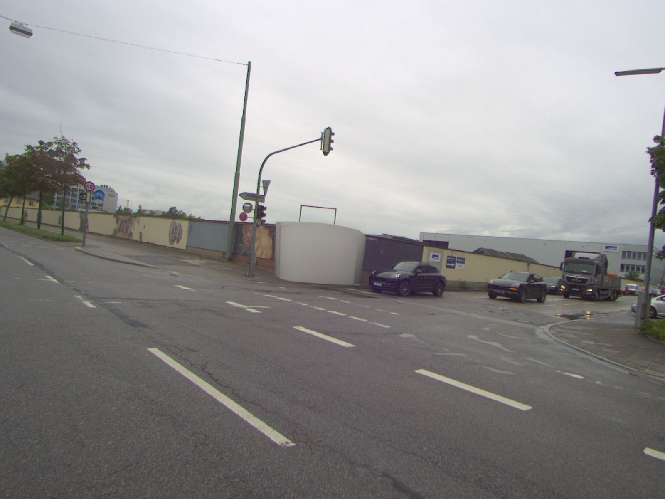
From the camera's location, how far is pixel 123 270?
619 inches

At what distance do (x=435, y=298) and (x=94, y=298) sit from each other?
47.4 feet

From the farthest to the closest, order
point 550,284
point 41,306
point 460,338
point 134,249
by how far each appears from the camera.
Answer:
point 550,284, point 134,249, point 460,338, point 41,306

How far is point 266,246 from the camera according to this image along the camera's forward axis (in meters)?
22.4

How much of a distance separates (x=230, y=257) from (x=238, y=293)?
12.1 m

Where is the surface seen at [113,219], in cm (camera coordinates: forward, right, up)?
(4116, -2122, 277)

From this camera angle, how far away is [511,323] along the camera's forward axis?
12.9m

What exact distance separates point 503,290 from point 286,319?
1701 centimetres

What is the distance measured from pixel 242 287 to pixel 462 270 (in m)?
18.7

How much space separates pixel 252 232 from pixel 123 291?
1351 cm

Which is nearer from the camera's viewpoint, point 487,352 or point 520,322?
point 487,352

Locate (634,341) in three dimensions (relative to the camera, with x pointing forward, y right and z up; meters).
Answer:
(10.87, 8.36, -2.45)

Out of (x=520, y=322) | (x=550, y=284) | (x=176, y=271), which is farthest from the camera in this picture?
(x=550, y=284)

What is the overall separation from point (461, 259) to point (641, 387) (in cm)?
2206

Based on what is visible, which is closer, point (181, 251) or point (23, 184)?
point (181, 251)

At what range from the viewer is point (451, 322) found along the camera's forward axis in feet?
38.9

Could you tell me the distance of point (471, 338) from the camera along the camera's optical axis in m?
9.29

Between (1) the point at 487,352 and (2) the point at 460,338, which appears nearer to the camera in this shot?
(1) the point at 487,352

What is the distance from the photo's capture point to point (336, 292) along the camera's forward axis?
55.7ft

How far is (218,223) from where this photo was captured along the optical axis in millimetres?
26188

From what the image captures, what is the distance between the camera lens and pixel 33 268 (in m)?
12.8

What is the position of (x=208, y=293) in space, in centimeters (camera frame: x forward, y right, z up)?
(1169, -348, -121)

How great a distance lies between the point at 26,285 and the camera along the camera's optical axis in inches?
368
